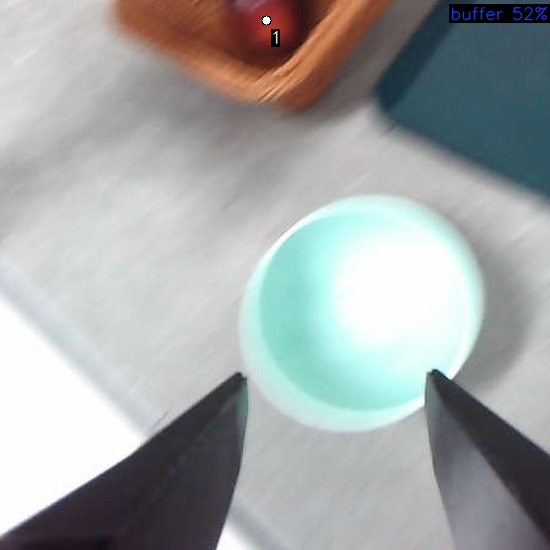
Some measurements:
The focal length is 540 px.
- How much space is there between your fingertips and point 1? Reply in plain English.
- 32.4 centimetres away.
